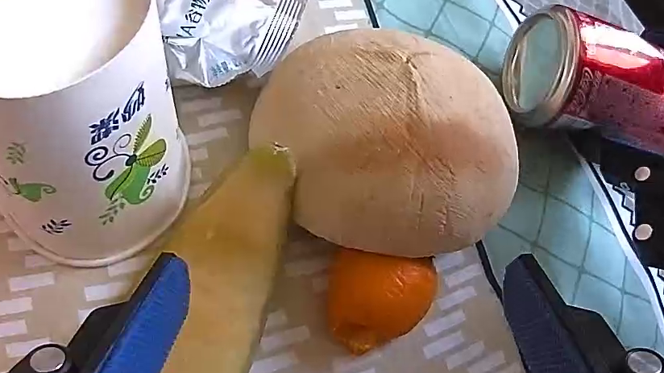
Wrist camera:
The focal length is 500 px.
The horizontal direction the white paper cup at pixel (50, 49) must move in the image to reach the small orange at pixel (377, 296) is right.
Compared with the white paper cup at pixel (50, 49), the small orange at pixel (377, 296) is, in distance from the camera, farther.
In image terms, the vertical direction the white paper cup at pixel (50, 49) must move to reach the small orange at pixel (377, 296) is down.
